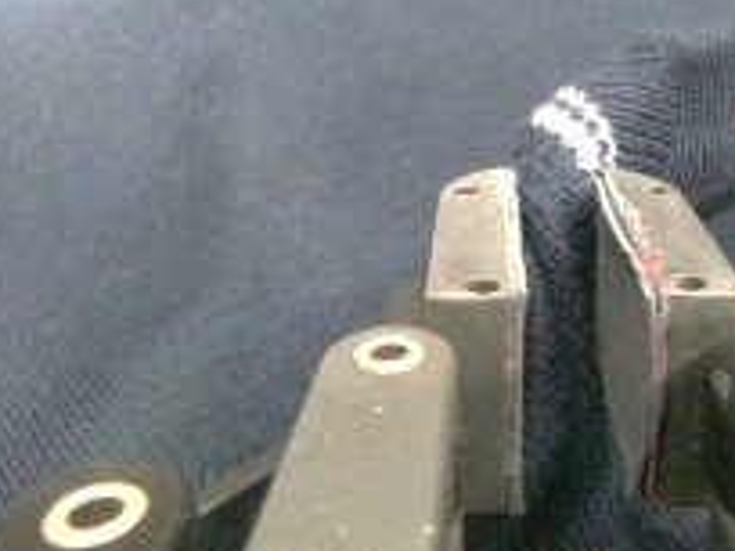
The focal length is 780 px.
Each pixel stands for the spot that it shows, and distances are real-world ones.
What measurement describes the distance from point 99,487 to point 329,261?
109mm

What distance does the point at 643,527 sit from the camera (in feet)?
0.430

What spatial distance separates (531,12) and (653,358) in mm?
188

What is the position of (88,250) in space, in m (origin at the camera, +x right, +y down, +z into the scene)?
(-0.056, -0.005, 0.174)

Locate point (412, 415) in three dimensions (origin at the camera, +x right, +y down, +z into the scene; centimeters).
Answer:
(0.4, 1.2, 7.0)

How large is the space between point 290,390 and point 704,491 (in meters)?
0.089

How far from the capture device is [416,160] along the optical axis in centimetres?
20.0

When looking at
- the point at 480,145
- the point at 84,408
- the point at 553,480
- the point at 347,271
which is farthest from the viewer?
the point at 480,145

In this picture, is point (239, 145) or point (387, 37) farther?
point (387, 37)

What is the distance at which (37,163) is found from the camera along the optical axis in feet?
0.615

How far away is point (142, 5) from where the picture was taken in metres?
0.222

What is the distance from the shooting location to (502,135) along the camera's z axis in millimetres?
210

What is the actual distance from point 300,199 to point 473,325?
0.107 metres

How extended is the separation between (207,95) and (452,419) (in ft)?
0.509

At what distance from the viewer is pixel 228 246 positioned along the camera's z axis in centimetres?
17.8

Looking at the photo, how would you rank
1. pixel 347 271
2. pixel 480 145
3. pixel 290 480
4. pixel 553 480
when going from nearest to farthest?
pixel 290 480, pixel 553 480, pixel 347 271, pixel 480 145

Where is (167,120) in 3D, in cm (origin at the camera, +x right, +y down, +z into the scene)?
(-4.6, -3.7, 20.0)

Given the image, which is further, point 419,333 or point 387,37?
point 387,37

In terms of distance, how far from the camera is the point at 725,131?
0.144m

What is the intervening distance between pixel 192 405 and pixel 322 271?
4.0 centimetres

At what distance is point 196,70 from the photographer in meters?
0.212

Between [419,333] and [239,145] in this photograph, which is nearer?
[419,333]

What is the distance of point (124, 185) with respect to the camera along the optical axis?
0.186 m
